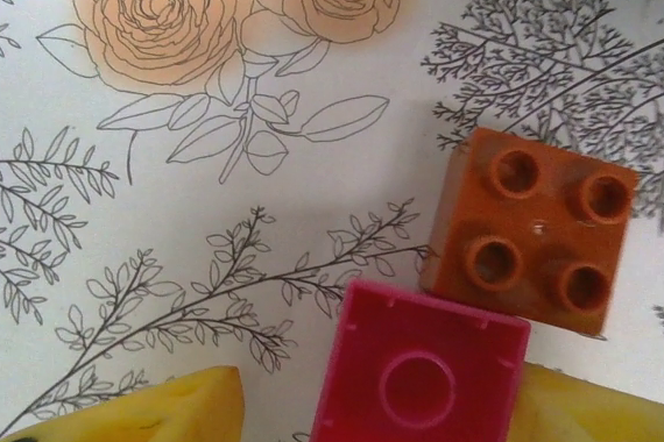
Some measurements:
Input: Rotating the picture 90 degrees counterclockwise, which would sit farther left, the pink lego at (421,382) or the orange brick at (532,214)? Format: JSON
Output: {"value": "the orange brick"}
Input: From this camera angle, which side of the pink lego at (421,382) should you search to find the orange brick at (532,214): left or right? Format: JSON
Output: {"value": "right"}
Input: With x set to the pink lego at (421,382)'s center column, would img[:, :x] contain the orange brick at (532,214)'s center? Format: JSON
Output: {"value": "no"}
